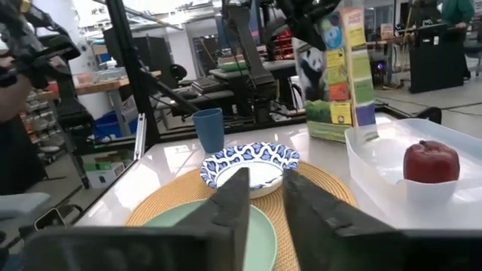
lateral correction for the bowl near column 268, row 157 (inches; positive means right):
+1.5
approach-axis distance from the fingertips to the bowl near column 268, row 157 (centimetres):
35.7
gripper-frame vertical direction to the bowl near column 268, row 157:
down
